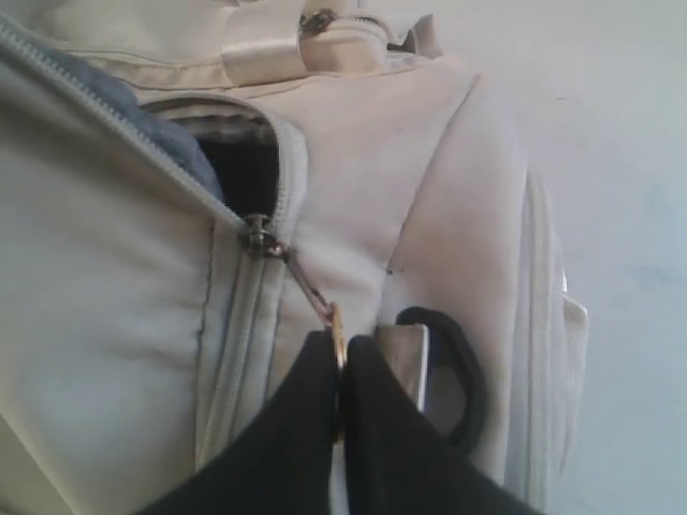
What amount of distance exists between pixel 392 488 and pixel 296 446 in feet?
0.052

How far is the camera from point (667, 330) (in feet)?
1.047

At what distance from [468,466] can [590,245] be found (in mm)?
300

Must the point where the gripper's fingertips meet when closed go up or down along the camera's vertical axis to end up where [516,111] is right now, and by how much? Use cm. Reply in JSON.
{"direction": "up", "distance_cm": 11.7}

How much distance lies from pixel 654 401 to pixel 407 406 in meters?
0.286

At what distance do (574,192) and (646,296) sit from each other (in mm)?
77

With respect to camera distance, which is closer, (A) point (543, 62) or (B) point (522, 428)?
(B) point (522, 428)

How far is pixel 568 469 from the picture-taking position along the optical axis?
0.988 ft

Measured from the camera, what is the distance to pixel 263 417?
8.2cm

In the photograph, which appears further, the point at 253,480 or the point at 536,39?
the point at 536,39

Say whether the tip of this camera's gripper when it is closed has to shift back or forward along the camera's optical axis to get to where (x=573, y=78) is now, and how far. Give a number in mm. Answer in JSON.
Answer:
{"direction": "forward", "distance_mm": 250}

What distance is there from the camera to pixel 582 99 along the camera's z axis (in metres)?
0.365

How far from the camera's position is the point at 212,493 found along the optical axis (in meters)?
0.061

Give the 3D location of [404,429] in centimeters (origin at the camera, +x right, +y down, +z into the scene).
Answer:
(0.9, 2.9, 8.0)

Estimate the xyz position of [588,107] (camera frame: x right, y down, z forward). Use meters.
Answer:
(0.167, -0.087, 0.363)

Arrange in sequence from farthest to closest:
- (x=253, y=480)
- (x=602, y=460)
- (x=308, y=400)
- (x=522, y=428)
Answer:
(x=602, y=460) → (x=522, y=428) → (x=308, y=400) → (x=253, y=480)

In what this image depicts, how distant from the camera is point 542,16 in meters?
0.386

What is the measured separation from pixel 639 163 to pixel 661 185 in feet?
0.063

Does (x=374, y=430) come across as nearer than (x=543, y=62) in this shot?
Yes

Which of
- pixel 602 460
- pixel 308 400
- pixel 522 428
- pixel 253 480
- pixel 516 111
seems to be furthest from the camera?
pixel 516 111

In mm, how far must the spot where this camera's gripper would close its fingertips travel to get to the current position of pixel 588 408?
247

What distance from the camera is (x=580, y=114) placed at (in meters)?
0.362

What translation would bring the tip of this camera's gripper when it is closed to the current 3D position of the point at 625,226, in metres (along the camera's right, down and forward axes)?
(0.179, -0.037, 0.218)

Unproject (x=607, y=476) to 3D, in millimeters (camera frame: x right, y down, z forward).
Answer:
(148, 135, 299)

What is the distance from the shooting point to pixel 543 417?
0.510ft

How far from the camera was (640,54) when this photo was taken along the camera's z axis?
1.223ft

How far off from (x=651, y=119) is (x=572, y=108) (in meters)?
0.051
